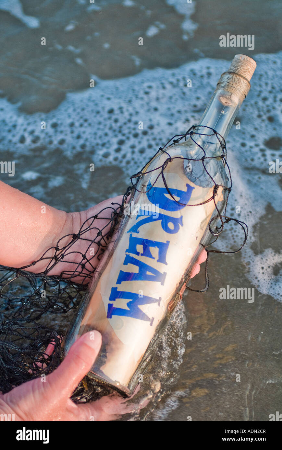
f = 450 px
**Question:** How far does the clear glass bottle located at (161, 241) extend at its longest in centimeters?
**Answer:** ~29.5 cm

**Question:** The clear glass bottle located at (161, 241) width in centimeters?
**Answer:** ~6.9 cm

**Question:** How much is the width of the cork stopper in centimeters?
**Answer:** ~2.4 cm

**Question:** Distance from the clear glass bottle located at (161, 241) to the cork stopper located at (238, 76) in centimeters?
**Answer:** ~16.5 cm

